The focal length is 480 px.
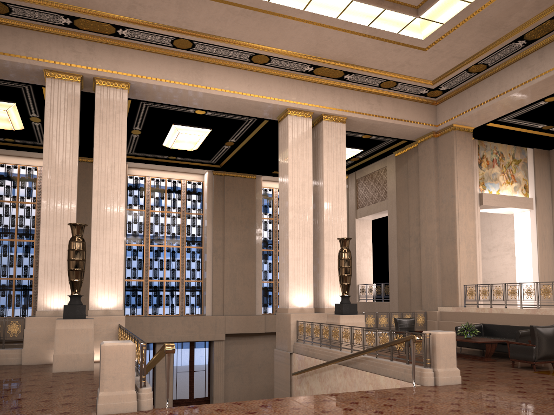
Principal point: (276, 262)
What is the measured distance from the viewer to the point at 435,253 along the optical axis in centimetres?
1410

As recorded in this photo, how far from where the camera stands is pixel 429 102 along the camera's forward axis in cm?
1418

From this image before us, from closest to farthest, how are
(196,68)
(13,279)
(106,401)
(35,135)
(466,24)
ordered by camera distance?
(106,401) < (466,24) < (196,68) < (35,135) < (13,279)

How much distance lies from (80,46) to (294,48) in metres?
4.86

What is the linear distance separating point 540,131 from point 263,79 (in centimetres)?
891

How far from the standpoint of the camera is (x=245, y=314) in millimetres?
18754

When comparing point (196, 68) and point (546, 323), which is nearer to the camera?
point (546, 323)

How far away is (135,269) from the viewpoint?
707 inches

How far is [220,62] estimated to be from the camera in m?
11.8

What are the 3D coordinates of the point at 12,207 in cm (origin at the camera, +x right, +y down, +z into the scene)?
(-920, -191, 1657)

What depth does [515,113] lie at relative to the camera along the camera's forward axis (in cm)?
1336

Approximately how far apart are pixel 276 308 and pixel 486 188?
30.4ft

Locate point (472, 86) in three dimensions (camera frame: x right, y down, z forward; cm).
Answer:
(531, -478, 1297)

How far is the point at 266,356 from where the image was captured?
19.3 meters

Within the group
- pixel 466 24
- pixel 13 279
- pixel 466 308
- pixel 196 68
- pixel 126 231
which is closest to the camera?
pixel 466 24

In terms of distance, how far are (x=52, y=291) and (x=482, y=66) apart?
1166 cm

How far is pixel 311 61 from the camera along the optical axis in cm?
1186

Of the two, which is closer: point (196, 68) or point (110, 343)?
point (110, 343)

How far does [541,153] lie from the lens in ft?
52.6

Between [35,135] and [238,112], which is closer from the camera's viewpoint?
[238,112]

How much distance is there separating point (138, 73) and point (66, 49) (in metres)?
1.55

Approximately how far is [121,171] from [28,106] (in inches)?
167

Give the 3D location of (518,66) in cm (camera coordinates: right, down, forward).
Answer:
(587, -477, 1158)
